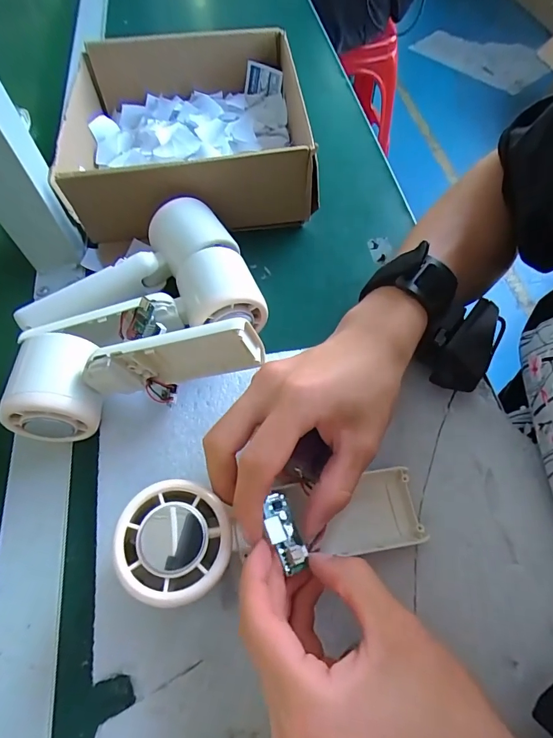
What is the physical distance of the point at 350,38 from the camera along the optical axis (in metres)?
1.096

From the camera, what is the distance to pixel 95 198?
32.7 centimetres

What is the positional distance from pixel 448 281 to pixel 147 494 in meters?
0.224

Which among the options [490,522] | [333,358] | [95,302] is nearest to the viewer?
[333,358]

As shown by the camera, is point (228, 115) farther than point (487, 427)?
Yes

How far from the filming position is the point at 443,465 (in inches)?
10.44

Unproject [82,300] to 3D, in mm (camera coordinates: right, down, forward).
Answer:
(-141, -50, 302)

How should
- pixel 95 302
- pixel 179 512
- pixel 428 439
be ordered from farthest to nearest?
pixel 95 302
pixel 428 439
pixel 179 512

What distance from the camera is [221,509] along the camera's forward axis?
20.7 cm

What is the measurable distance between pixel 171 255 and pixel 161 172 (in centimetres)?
6.2

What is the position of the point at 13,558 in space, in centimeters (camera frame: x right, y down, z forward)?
(-15.8, 11.4, 24.9)

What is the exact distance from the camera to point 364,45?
1.157 meters

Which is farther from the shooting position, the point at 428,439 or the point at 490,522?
the point at 428,439

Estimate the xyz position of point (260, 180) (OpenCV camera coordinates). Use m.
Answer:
(-0.013, -0.152, 0.334)

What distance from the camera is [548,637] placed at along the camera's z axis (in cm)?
22.2

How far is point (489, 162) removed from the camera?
0.329m

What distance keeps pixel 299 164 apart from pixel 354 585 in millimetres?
296

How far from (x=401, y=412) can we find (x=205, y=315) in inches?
5.92

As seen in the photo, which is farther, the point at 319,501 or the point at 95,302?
the point at 95,302

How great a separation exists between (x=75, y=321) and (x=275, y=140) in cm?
27.1

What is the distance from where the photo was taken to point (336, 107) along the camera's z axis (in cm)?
48.6

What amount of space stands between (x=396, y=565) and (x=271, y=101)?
17.64 inches

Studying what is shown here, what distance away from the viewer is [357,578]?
184 mm
